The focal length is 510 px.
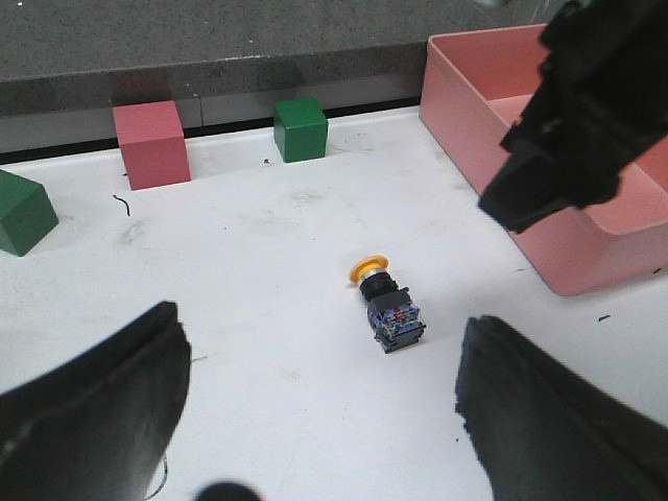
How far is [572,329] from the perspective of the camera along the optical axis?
45.3 centimetres

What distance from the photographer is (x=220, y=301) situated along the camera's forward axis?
1.440ft

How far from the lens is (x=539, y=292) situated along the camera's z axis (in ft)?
1.568

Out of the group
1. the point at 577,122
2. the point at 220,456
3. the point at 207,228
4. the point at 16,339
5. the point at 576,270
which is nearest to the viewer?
the point at 577,122

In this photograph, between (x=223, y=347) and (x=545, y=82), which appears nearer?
(x=545, y=82)

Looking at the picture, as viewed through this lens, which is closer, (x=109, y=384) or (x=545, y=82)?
(x=109, y=384)

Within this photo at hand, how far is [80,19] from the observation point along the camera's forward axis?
548mm

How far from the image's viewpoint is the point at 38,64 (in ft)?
1.595

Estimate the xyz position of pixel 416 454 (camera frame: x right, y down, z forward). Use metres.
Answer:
(0.059, 0.162, 0.368)

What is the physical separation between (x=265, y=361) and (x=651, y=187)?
1.580 ft

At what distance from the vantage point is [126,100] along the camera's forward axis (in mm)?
523

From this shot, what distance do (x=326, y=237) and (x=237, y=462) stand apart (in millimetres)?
219

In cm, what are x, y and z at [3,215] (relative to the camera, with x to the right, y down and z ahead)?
(-26.9, -1.0, 42.0)

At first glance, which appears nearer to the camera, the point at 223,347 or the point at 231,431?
the point at 231,431

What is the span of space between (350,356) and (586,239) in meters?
0.214

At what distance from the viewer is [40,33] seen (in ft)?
1.707

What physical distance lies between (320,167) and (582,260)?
278 mm

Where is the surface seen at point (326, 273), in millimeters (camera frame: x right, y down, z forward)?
(-8, 43, 470)

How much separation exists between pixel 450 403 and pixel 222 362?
0.179 meters

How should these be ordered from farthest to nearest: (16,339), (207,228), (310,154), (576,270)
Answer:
(310,154)
(207,228)
(576,270)
(16,339)

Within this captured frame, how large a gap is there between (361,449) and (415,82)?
44.4 centimetres

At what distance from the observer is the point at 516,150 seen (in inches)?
9.88

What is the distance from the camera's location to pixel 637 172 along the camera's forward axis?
0.607 meters
